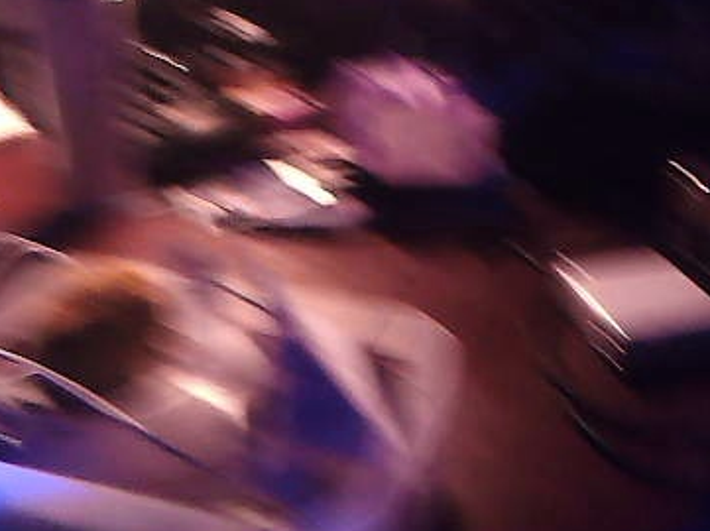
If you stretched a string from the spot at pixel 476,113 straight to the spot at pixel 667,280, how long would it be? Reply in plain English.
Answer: It comes to 22.4 cm.
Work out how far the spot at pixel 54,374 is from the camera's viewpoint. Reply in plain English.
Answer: Its depth is about 38.5 cm.
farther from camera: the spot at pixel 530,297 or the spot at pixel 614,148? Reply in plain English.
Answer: The spot at pixel 614,148, I'd say.
